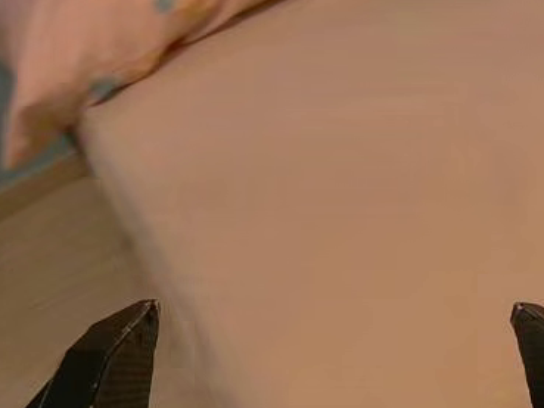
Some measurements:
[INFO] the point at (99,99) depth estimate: 761 millimeters
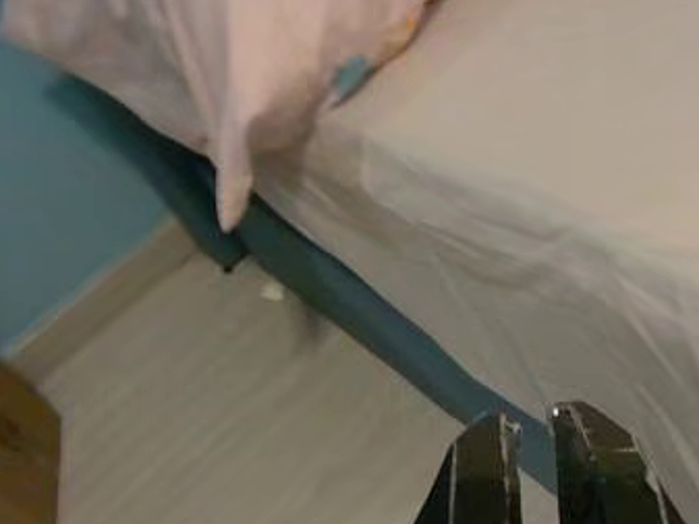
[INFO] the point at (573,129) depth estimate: 564 millimeters
